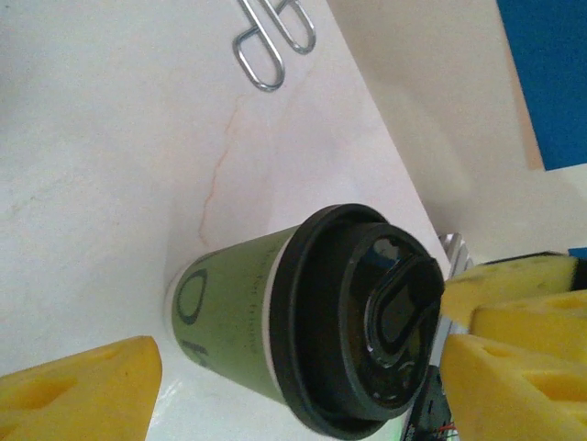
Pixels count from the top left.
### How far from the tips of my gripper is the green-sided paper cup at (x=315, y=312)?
Approximately 25 millimeters.

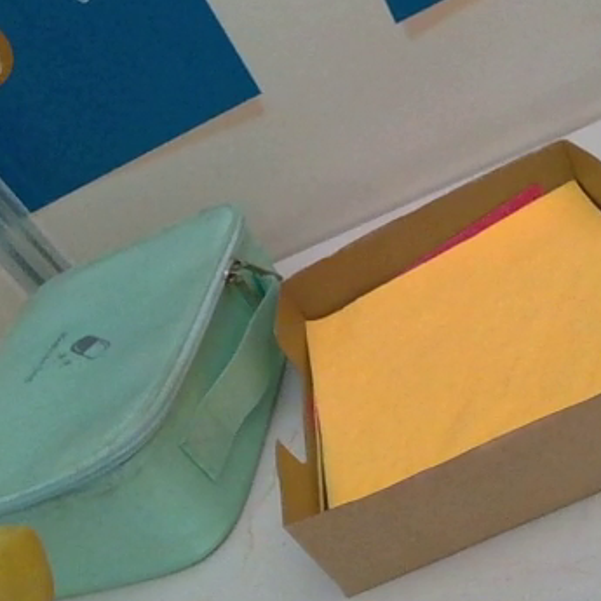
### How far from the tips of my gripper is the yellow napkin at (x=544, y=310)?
Approximately 295 millimeters.

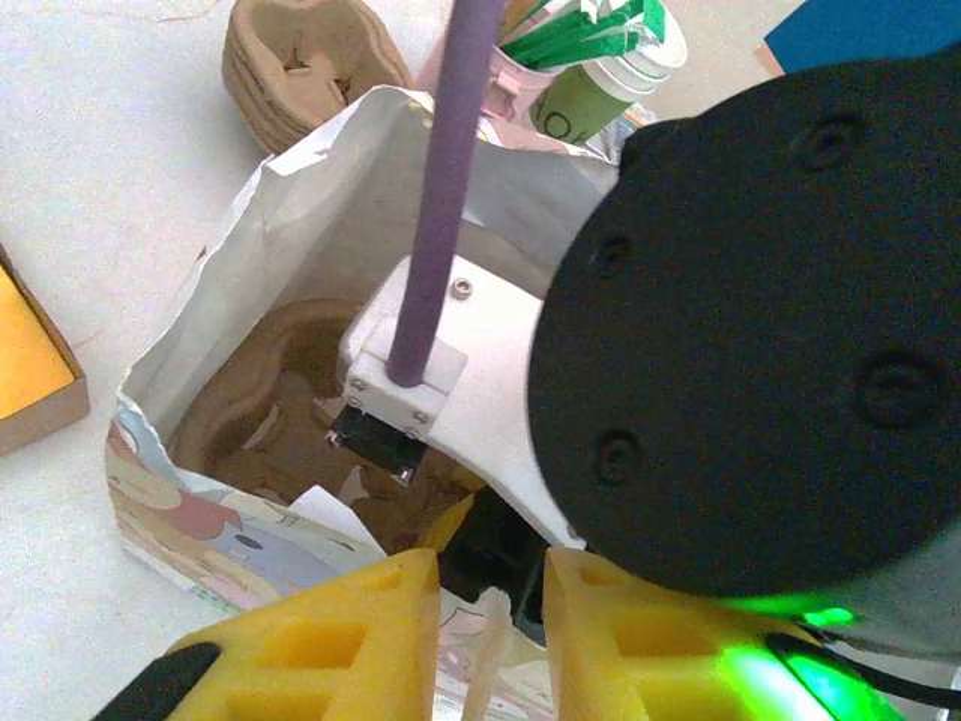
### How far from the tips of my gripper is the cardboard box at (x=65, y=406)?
Approximately 270 millimeters.

